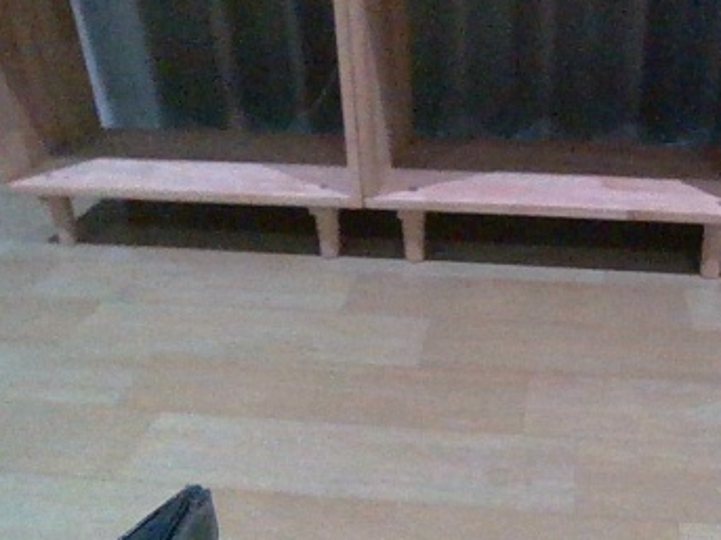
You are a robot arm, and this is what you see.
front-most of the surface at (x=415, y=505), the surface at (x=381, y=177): the surface at (x=415, y=505)
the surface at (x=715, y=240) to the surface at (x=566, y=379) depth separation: 18.7 centimetres
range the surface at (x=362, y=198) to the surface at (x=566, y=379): 46.5 centimetres
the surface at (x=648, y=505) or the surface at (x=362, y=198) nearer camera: the surface at (x=648, y=505)
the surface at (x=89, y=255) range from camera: 135.9 centimetres
